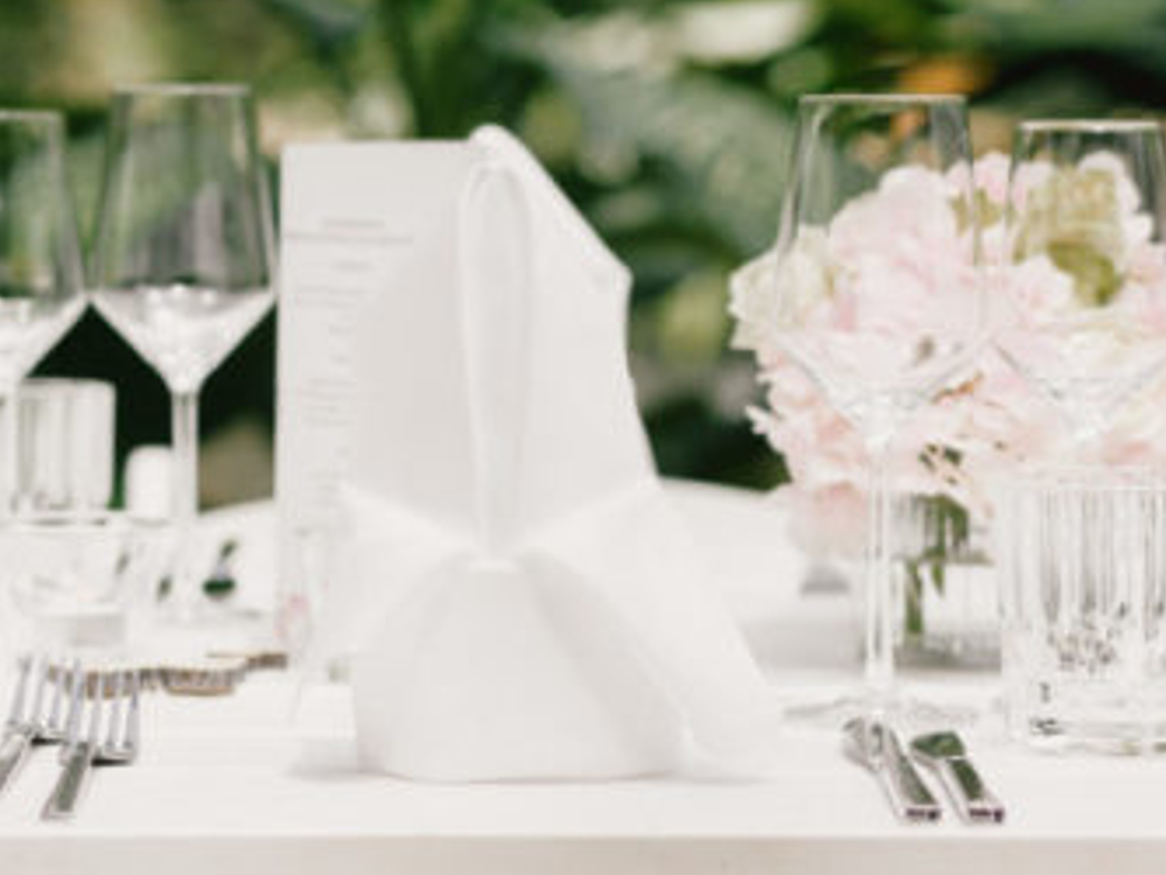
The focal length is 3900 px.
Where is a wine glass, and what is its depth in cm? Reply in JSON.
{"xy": [877, 299], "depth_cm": 143.0}
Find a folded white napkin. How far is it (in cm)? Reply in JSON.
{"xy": [526, 519], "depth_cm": 140.2}
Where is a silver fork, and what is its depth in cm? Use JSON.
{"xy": [96, 736], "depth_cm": 142.1}
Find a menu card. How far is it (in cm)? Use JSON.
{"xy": [327, 323], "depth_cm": 164.1}
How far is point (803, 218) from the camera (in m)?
1.432
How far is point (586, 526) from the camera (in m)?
1.397
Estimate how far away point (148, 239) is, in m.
1.619
